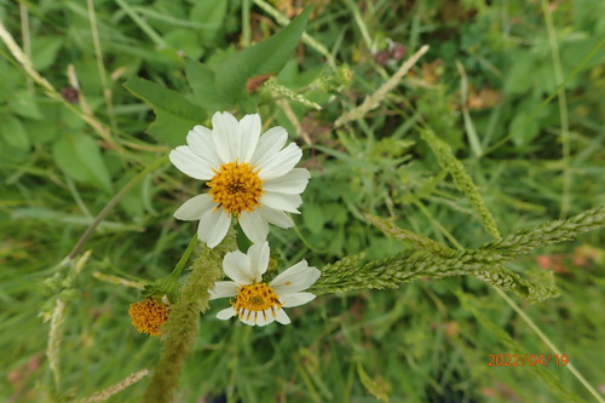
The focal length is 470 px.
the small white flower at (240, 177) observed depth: 4.6 inches.
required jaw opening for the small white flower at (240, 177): 1.3 inches.
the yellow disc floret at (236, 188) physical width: 0.5 inches.
